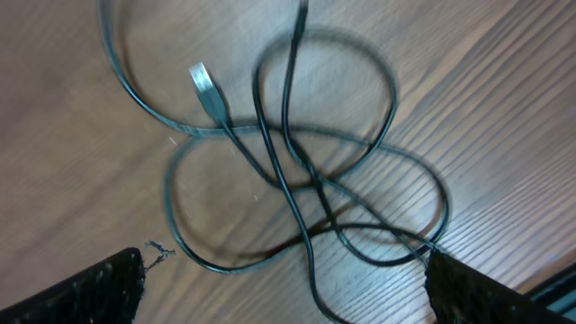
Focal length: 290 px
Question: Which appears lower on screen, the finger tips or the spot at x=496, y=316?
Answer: The spot at x=496, y=316.

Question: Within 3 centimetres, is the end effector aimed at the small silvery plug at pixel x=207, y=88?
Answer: No.

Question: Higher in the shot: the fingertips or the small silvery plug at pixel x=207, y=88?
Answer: The small silvery plug at pixel x=207, y=88.

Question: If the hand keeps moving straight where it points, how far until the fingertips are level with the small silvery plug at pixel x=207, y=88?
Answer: 155 millimetres.

